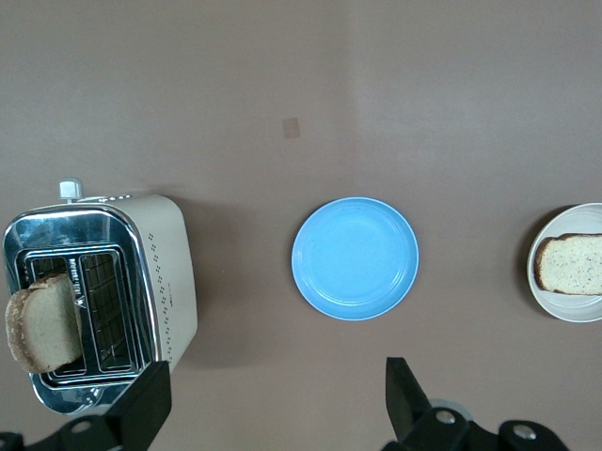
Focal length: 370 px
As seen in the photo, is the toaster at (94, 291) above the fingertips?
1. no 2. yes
2
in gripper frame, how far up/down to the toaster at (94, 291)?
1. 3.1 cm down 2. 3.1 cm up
1
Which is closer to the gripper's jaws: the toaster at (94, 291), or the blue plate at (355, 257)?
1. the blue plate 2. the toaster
2
